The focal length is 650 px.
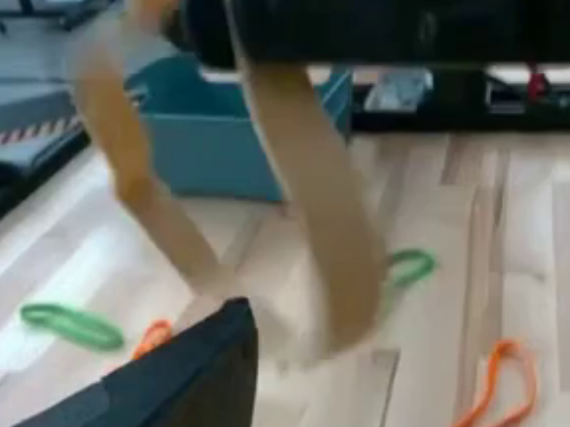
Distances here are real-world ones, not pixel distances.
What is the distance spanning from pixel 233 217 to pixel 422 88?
233 mm

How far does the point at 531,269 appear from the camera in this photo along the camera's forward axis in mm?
404

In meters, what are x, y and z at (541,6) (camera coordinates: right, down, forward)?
(0.050, -0.041, 0.121)

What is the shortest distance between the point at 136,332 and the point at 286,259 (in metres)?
0.111

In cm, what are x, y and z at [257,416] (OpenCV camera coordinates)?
(-1.4, 10.7, 34.4)

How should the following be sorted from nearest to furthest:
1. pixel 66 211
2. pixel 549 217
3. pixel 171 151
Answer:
pixel 549 217
pixel 171 151
pixel 66 211

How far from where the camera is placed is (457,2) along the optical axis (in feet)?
0.373

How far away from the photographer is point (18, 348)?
0.425 meters

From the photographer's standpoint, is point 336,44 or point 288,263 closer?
point 336,44

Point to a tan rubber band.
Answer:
[320,219]

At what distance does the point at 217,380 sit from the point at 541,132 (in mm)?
534

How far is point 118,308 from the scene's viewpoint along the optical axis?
44.4cm

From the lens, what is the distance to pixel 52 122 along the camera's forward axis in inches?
121.78

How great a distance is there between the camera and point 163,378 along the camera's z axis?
0.255 ft

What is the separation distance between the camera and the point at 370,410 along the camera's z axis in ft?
1.095

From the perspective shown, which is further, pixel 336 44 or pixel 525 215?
pixel 525 215

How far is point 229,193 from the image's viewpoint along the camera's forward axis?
1.740 feet

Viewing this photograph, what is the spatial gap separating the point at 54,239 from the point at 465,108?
0.366 meters
